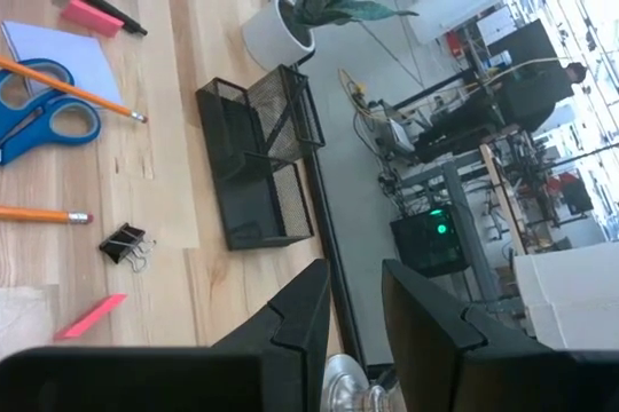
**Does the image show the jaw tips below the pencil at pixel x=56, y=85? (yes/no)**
Yes.

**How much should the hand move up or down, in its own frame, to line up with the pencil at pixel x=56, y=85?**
4.4 centimeters up.

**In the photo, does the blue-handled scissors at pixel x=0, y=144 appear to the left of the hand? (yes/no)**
Yes.

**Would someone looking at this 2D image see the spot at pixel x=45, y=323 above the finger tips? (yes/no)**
No.

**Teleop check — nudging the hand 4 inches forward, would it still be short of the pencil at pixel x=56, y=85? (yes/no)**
Yes.

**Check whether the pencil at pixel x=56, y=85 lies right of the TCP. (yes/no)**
No.

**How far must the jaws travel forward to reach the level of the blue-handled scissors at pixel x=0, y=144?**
16.8 centimeters.

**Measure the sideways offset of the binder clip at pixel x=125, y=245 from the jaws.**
17.8 centimeters to the left.

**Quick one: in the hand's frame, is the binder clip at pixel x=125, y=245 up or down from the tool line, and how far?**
8.6 centimeters down.

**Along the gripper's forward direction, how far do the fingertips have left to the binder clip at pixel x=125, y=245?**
18.8 centimeters.

